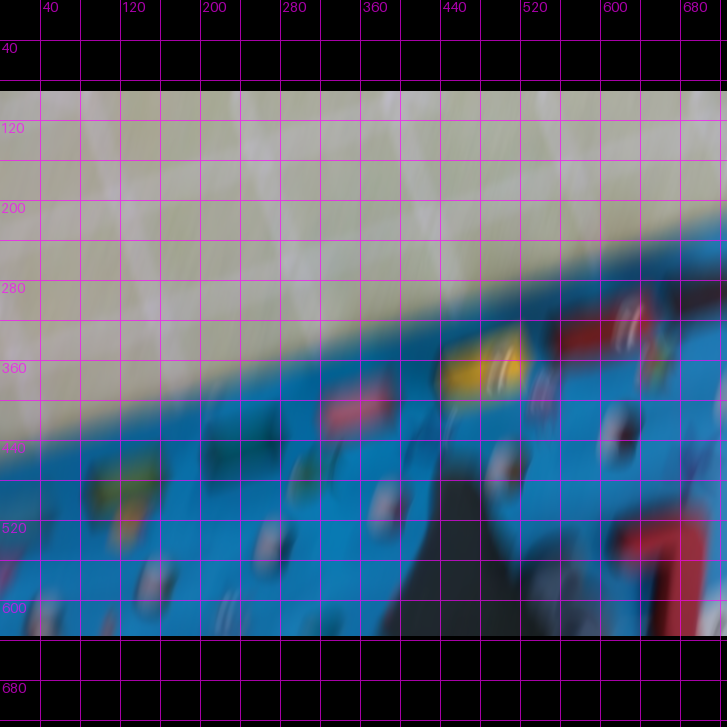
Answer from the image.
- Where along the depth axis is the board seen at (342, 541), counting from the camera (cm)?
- roughly 21.9cm
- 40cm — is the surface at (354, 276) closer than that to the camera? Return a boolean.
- true
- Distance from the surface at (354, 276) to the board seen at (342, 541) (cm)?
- roughly 8.7cm
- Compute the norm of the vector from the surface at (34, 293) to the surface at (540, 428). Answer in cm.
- roughly 17.3cm
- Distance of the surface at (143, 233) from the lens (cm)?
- roughly 23.5cm
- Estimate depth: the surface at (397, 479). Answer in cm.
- roughly 22.0cm
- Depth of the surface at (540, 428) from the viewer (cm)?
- roughly 21.9cm
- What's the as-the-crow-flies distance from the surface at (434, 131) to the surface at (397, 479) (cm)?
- roughly 11.7cm
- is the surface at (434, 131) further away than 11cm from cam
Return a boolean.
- true
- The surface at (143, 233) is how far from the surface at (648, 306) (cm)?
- roughly 16.1cm
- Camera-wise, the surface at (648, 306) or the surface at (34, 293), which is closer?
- the surface at (648, 306)
